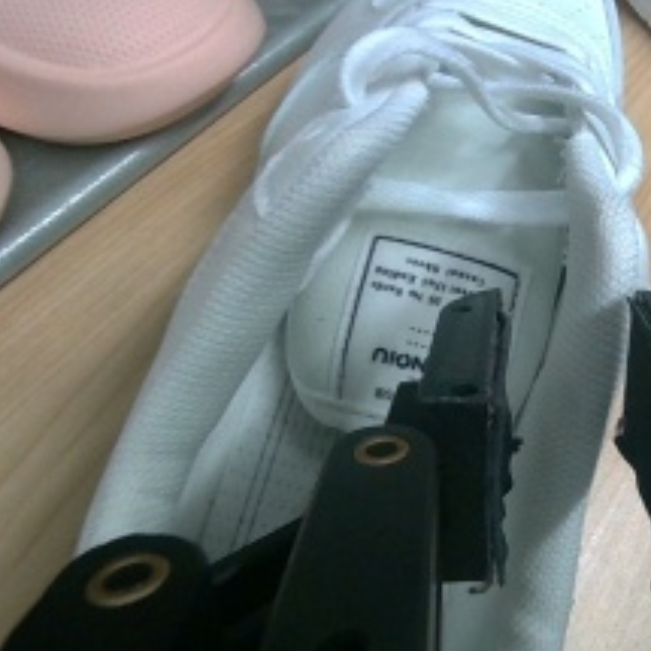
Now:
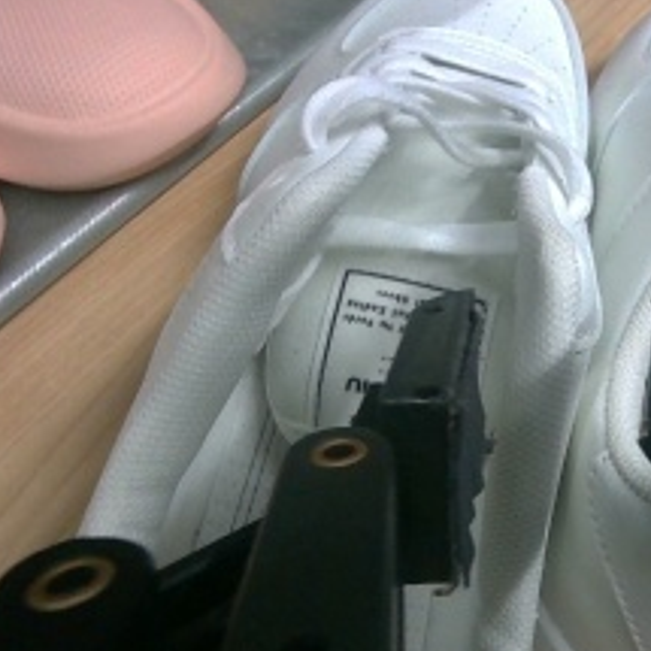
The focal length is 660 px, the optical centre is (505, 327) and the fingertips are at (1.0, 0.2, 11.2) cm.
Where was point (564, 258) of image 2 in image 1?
[624, 229]
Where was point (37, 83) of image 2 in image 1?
[48, 28]
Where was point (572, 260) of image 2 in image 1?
[632, 231]
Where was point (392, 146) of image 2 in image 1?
[430, 105]
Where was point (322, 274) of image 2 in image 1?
[350, 238]
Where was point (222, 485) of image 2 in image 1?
[239, 454]
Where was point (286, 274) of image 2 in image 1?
[321, 232]
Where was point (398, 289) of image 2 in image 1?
[428, 257]
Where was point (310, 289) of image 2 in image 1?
[337, 253]
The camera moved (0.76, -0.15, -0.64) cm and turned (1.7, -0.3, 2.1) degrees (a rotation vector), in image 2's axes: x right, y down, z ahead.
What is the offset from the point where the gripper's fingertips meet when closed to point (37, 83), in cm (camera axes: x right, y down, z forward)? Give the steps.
Match in image 1: (48, 28)
Lens distortion: small
With the camera's turn undone = (48, 28) rotated by (-1.7, 0.3, -2.1) degrees = (49, 69)
Shift in y = 69 - 83 = -14 px
Pixels from centre = 69 - 327 = -258 px
Depth = (focal length * move down - pixels from centre * move ahead) / shift = (660 * (-0.15) - (-258) * (-0.64)) / (-14) = (-99 - 165.12) / (-14) = -264.12 / (-14) = 18.9 cm
Right of the camera: about -13.6 cm
Down from the camera: about -7.1 cm
Offset = (right, down, depth) - fingertips = (-13.6, -7.1, 18.9) - (1.0, 0.2, 11.2) = (-14.6, -7.3, 7.7) cm
If I closed now, would that point be between the fingertips? no
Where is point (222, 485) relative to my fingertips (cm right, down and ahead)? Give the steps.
Match in image 1: (239, 454)
Lens distortion: small
With the camera's turn undone = (239, 454) rotated by (-1.7, 0.3, -2.1) degrees = (247, 484)
Shift in x = 247 - 222 = 25 px
Pixels from centre = 247 - 505 = -258 px
Depth = (focal length * move right - pixels from centre * move ahead) / shift = (660 * 0.76 - (-258) * (-0.64)) / 25 = (501.6 - 165.12) / 25 = 336.48 / 25 = 13.5 cm
Right of the camera = (x - centre x) * depth / focal length = (222 - 505) * 13.5 / 660 = -5.8 cm
Down from the camera = (y - centre y) * depth / focal length = (485 - 327) * 13.5 / 660 = 3.2 cm
Offset = (right, down, depth) - fingertips = (-5.8, 3.2, 13.5) - (1.0, 0.2, 11.2) = (-6.8, 3.0, 2.3) cm
If I closed now, would that point be between the fingertips? no
